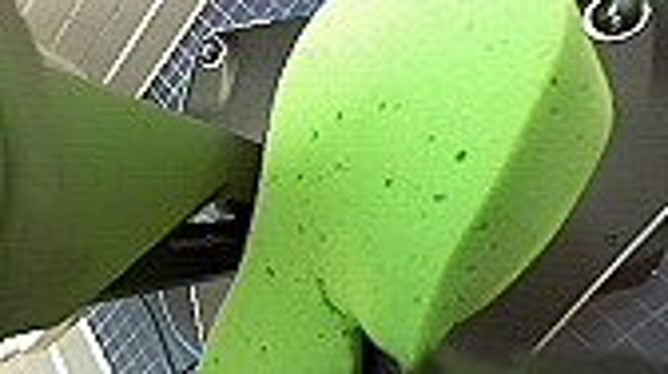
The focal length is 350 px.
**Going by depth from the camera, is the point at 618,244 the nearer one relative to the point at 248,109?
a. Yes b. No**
a

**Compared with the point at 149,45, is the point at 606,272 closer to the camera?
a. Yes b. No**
a

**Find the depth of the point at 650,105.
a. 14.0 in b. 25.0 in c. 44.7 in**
a

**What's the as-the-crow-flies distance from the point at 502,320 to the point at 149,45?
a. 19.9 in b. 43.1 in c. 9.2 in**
b

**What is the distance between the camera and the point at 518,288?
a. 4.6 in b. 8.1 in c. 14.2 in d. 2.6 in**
c

